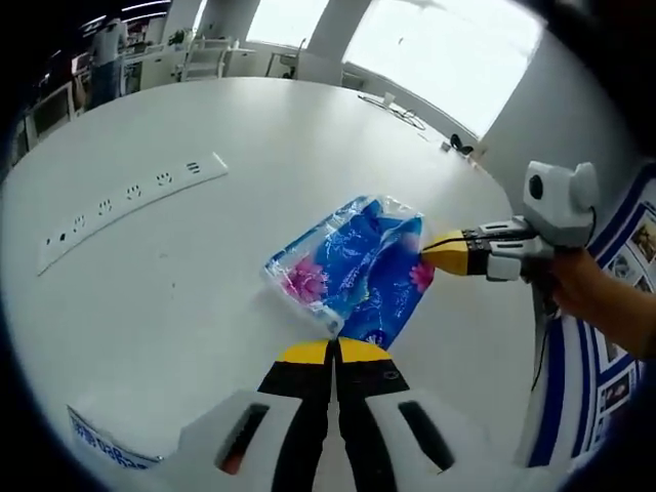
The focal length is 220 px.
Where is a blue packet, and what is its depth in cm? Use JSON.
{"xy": [354, 272], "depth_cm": 14.6}
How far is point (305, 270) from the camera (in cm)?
13.9
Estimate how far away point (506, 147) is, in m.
1.292
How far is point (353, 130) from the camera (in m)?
0.489
